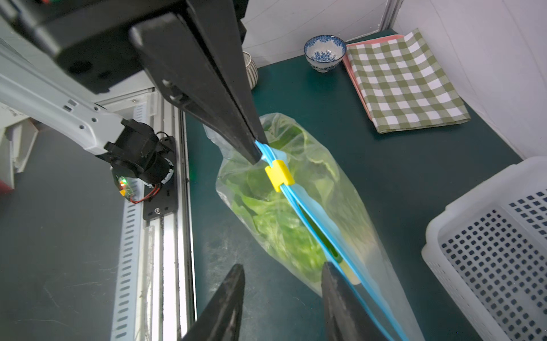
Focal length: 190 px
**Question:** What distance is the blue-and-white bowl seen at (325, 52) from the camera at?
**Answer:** About 59.2 cm

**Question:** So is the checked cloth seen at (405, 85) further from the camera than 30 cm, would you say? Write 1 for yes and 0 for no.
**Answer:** 1

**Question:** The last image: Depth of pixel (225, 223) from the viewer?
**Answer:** About 40.9 cm

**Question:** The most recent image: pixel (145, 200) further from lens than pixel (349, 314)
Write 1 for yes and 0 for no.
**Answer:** 1

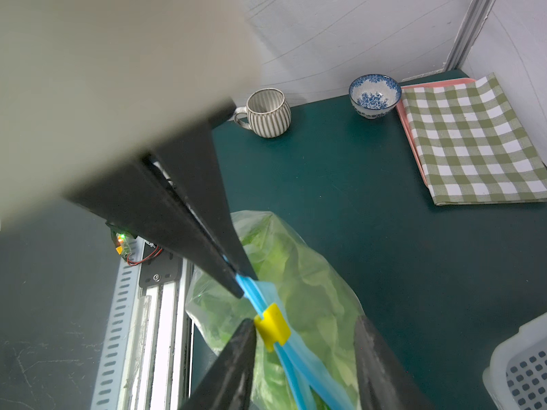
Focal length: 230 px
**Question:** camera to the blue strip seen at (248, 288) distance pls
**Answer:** About 10.5 cm

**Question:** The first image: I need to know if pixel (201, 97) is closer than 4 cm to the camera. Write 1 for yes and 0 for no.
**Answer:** 0

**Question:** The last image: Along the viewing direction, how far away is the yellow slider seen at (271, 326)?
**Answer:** About 10.1 cm

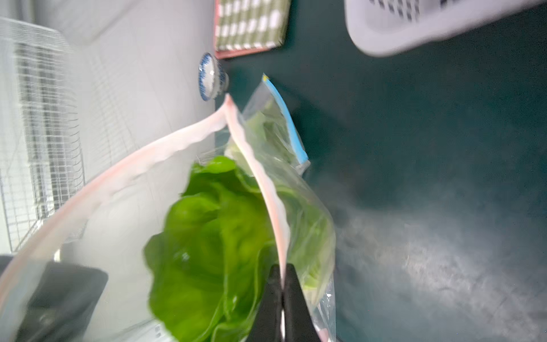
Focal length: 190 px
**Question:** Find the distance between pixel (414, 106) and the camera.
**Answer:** About 22.2 cm

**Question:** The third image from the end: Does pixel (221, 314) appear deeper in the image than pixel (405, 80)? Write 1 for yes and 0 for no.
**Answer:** 0

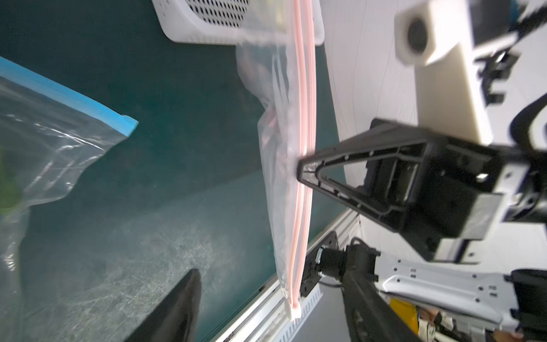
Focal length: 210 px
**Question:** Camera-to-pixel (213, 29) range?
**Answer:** About 23.3 cm

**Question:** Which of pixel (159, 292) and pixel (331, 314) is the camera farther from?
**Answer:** Pixel (331, 314)

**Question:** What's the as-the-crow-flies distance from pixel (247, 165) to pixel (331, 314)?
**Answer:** About 46.9 cm

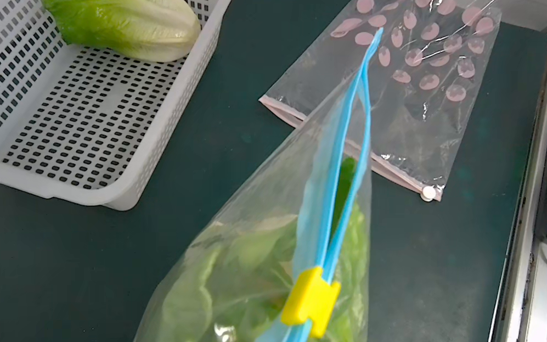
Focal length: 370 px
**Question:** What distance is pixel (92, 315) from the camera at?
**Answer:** About 36.9 cm

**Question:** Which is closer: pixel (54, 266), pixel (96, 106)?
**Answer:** Pixel (54, 266)

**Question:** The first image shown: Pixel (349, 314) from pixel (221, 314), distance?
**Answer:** About 4.5 cm

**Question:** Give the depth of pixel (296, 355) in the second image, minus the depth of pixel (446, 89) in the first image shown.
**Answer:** -40.8 cm

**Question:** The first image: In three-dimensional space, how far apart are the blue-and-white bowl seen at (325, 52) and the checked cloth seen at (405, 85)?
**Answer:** About 24.8 cm

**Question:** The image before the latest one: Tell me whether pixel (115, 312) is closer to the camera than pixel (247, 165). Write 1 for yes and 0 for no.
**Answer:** 1

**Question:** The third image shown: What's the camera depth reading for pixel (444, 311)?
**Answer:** About 21.0 cm

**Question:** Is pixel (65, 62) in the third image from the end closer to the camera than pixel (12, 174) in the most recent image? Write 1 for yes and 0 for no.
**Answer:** 0

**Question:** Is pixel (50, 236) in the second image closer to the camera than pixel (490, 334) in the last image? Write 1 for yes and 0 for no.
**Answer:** 0

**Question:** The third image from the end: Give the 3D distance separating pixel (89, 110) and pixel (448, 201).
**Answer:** About 74.2 cm

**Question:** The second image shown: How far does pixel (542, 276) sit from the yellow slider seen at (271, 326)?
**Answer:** About 50.6 cm

